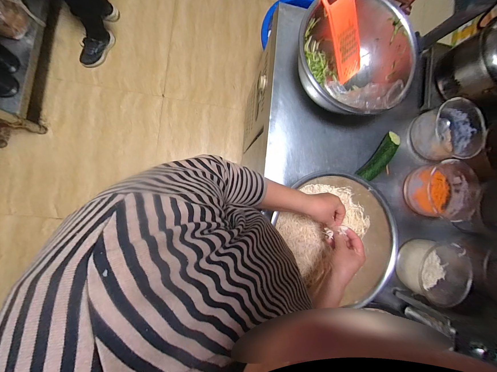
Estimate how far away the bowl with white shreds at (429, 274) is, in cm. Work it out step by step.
Endpoints: (396, 272), (473, 272)
Actual span ≈ 22.7 cm
Span in the image = 473 - 396 = 77 px
Focal length ≈ 210 px
Depth = focal length · actual span / span in the image = 210 · 22.7 / 77 = 61.9 cm
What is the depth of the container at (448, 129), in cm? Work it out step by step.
Endpoints: (409, 129), (486, 129)
Actual span ≈ 24.0 cm
Span in the image = 486 - 409 = 77 px
Depth = focal length · actual span / span in the image = 210 · 24.0 / 77 = 65.5 cm
